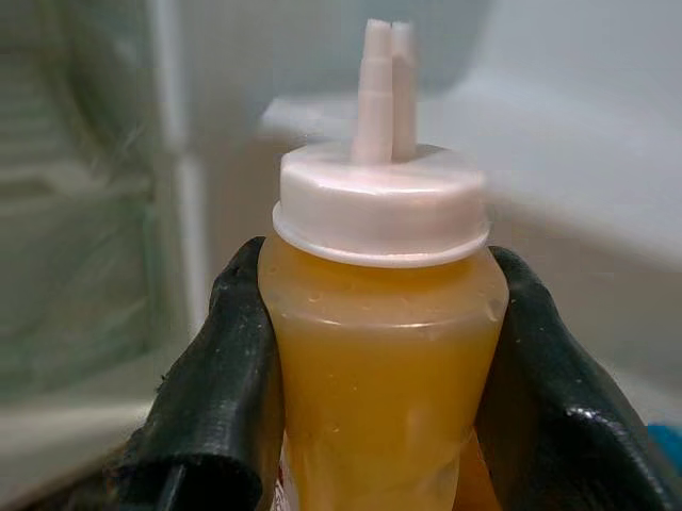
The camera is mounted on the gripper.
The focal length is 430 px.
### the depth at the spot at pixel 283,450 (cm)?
It's 7.8 cm away.

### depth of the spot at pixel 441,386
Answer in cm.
Its depth is about 6.3 cm.

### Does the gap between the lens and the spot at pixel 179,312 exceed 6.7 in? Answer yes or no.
Yes

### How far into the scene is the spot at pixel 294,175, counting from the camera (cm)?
Around 6.2 cm.

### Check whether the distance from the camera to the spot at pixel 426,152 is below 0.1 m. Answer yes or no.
Yes

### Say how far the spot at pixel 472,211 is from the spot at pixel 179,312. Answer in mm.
They're about 361 mm apart.

